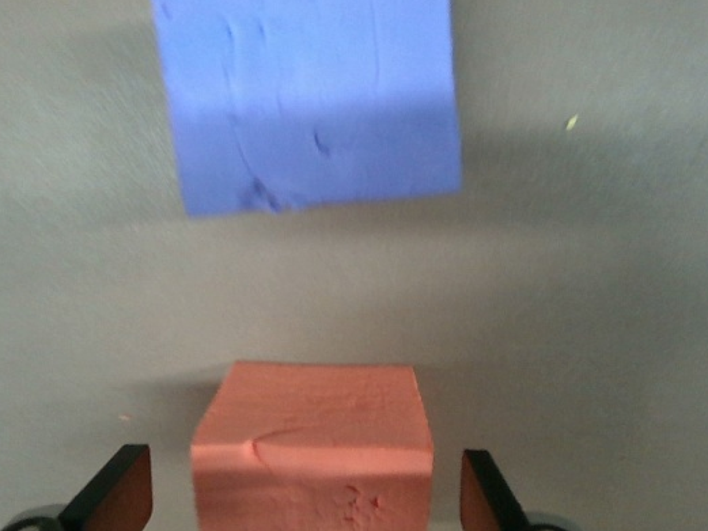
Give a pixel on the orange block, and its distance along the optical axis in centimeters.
(307, 478), 13.0 cm
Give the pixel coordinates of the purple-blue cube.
(307, 78)
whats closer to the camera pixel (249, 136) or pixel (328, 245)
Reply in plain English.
Depth-wise, of pixel (249, 136) and pixel (328, 245), the nearer is pixel (249, 136).
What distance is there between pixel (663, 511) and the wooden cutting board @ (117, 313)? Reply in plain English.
I don't see a wooden cutting board.
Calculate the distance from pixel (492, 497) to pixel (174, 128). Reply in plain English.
The segment joining pixel (492, 497) and pixel (174, 128) has a length of 11.0 cm.
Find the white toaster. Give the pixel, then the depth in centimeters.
This photo doesn't show any white toaster.
